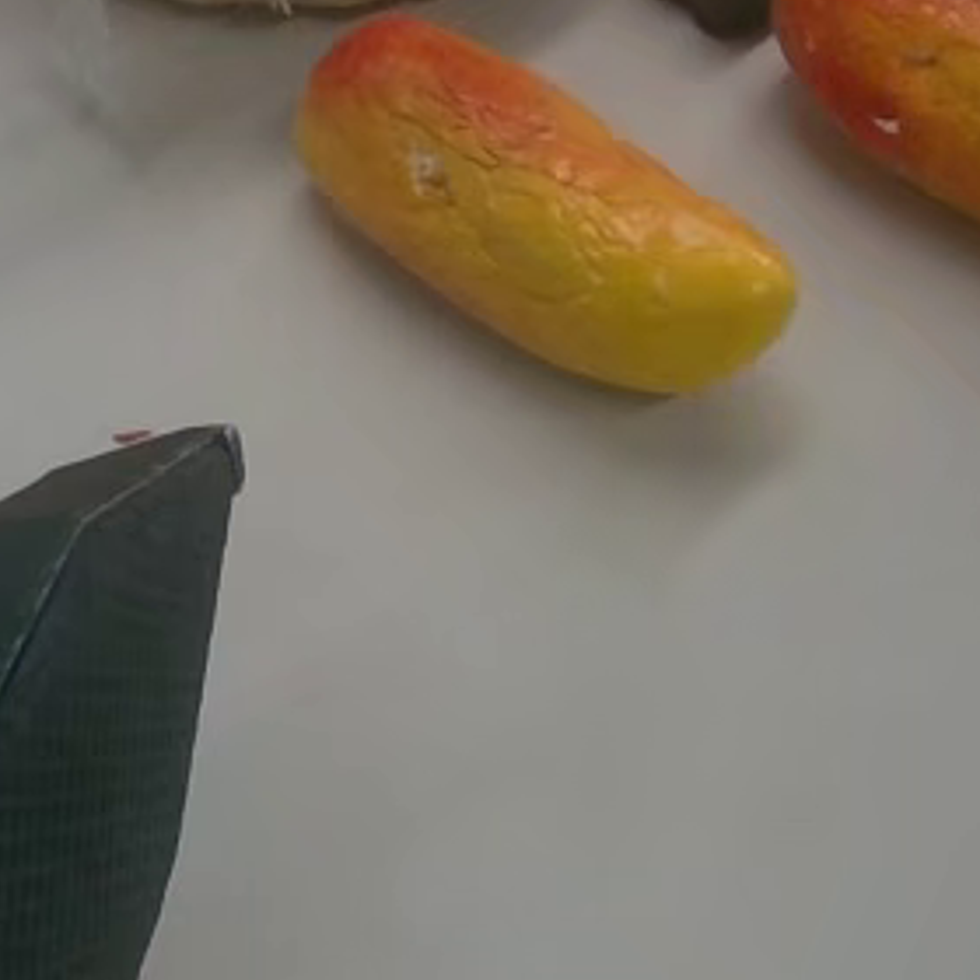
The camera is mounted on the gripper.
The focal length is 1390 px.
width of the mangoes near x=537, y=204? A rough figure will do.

4 cm

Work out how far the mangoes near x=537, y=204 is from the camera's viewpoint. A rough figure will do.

24 cm

